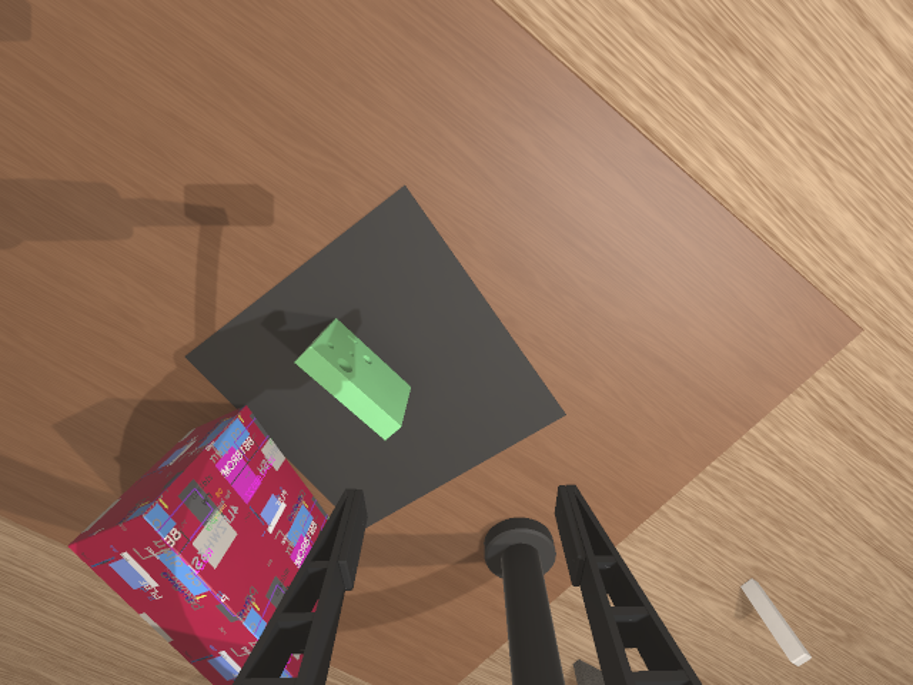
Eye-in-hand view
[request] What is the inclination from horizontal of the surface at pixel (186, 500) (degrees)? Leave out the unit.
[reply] 90
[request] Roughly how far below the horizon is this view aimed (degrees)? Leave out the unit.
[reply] 69
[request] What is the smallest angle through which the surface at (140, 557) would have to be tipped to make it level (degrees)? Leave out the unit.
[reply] 0
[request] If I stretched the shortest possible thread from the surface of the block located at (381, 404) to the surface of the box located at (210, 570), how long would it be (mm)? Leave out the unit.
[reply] 132
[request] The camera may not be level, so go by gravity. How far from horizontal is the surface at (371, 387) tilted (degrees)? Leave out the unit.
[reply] 90
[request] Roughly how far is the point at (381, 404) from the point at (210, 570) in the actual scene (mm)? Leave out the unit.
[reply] 197
